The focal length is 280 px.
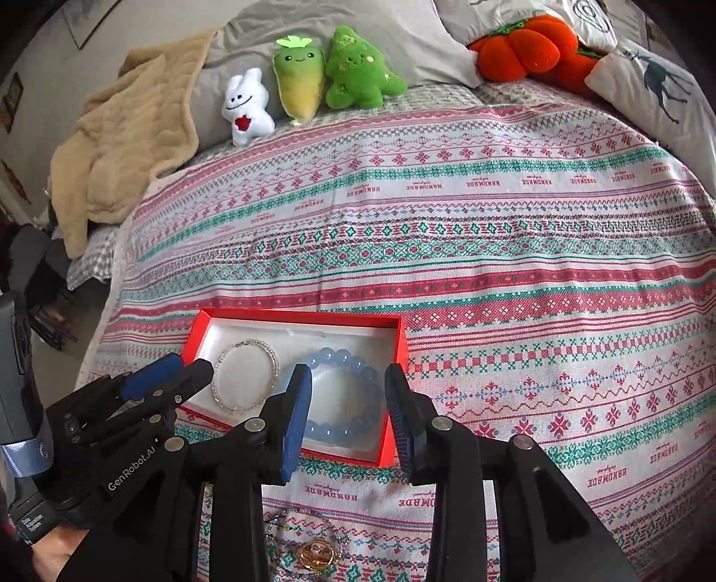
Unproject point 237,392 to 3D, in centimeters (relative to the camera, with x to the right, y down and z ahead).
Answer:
(-8.9, 7.1, 19.7)

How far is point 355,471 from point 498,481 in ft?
0.44

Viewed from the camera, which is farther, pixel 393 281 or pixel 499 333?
pixel 393 281

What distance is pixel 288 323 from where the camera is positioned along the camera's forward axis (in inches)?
8.24

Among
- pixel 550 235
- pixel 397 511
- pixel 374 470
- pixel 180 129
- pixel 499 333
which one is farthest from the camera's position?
pixel 180 129

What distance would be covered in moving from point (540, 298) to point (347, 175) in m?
0.27

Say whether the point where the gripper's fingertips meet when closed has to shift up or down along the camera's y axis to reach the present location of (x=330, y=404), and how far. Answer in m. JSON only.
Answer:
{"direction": "down", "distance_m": 0.030}

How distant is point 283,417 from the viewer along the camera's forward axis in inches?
3.31

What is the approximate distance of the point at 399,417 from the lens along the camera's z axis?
8.7cm

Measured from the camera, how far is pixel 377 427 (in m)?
0.15

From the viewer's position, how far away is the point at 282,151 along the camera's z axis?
1.258 feet

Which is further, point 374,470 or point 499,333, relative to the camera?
point 499,333

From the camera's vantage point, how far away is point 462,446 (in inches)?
2.59

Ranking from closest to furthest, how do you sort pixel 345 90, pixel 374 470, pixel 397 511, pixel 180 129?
pixel 397 511, pixel 374 470, pixel 345 90, pixel 180 129

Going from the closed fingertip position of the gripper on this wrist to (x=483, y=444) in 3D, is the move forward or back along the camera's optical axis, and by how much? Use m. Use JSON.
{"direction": "back", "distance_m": 0.060}

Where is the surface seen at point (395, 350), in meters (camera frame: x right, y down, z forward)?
(0.027, 0.028, 0.161)

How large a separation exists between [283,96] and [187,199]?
29.7cm

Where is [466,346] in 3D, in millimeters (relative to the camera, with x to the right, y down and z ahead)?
(91, 35, 200)

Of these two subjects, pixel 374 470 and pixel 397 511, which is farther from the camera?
pixel 374 470

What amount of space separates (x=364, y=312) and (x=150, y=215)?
56.3cm

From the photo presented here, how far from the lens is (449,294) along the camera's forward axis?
22.4cm

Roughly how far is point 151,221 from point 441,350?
62.2 cm

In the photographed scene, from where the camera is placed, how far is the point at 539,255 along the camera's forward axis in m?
0.21

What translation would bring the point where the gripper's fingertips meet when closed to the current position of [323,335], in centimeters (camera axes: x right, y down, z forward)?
(-2.0, -1.2, 6.7)

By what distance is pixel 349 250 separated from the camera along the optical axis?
0.26 m

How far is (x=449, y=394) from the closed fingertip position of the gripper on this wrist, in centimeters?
9.7

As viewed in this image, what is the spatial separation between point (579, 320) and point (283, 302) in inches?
10.82
